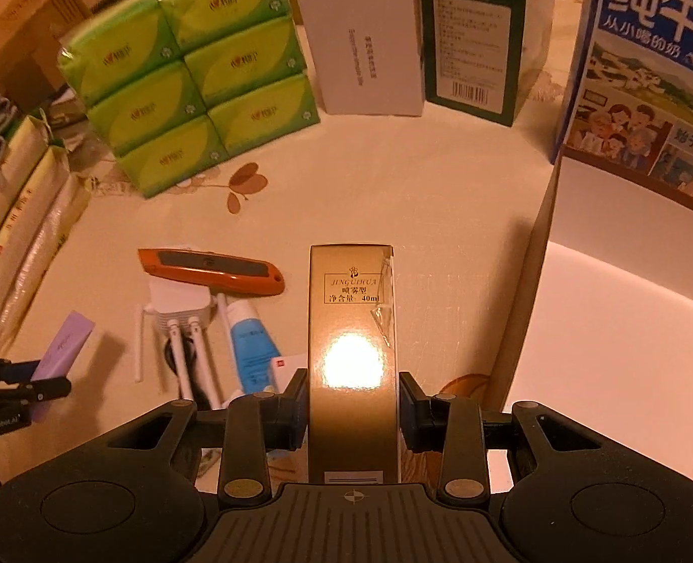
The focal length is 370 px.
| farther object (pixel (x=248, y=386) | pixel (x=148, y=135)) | Pixel (x=148, y=135). |
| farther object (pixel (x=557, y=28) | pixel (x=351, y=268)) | Pixel (x=557, y=28). |
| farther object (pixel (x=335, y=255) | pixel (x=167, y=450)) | Pixel (x=335, y=255). |
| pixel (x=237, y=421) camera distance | 8 cm. |
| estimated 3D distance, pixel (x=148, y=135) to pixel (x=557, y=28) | 82 cm. |
